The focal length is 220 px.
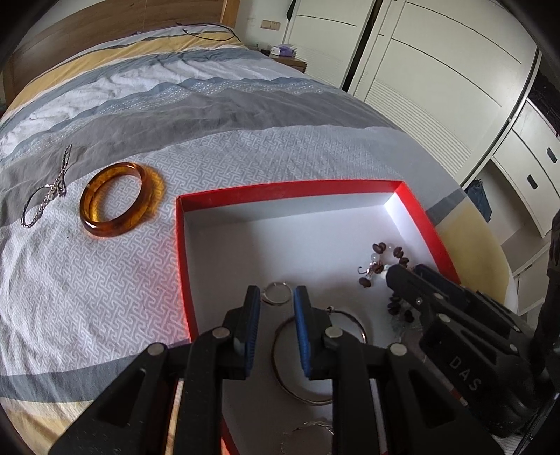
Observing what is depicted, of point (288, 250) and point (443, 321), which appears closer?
point (443, 321)

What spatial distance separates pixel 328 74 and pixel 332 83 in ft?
0.265

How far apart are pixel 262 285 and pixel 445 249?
0.522ft

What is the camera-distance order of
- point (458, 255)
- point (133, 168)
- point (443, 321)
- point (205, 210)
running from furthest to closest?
point (458, 255)
point (133, 168)
point (205, 210)
point (443, 321)

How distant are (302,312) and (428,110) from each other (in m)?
1.147

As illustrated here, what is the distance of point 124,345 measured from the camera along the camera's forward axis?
3.69 inches

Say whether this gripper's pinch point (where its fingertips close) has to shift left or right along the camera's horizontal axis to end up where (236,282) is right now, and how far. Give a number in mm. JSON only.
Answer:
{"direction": "left", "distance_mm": 26}

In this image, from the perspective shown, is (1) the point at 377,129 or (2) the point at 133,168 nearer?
(2) the point at 133,168

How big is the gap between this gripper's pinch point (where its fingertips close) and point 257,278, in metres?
0.018

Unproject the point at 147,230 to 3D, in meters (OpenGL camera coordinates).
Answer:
(-0.096, 0.004, -0.139)

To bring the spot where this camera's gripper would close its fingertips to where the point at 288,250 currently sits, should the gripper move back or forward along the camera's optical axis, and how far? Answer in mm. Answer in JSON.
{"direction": "forward", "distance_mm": 26}

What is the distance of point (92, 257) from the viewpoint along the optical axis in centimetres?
11.5

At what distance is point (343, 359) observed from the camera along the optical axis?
0.060m

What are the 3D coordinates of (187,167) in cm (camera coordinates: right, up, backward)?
(-8.1, 6.2, -17.6)

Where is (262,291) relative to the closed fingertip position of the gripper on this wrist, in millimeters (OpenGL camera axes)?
(-9, -1, -6)

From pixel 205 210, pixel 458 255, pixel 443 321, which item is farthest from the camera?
pixel 458 255

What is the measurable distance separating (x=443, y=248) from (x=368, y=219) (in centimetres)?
7.8

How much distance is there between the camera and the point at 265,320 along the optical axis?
127 mm

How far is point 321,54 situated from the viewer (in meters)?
1.074

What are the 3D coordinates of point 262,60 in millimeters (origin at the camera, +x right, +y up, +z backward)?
(-53, 644, -591)

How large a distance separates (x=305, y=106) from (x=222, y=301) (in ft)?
1.077

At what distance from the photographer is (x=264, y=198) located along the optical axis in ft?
0.481

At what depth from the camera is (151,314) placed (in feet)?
0.360

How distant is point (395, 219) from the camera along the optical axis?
0.199 meters

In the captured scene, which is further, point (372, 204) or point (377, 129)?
point (377, 129)

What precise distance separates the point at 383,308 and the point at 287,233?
0.097 metres

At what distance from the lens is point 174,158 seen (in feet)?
0.587
